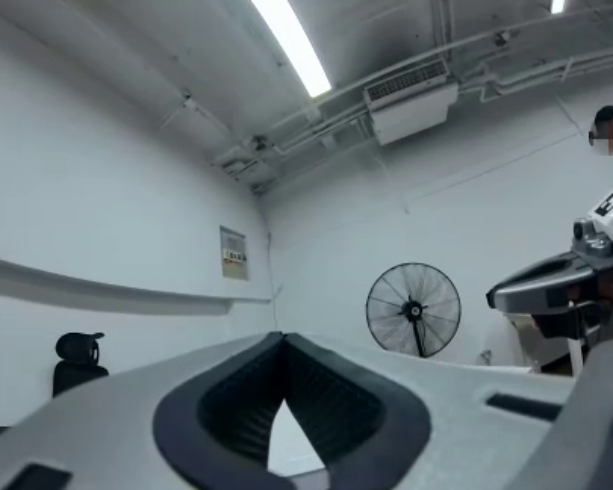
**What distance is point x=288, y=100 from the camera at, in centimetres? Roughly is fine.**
227 centimetres.

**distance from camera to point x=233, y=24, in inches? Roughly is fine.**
52 inches.

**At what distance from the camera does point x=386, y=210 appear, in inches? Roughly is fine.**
105 inches.

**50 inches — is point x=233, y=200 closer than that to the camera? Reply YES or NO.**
NO.

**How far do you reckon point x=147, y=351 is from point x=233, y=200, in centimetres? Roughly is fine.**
197 centimetres.

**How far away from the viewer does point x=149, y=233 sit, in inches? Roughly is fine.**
60 inches.

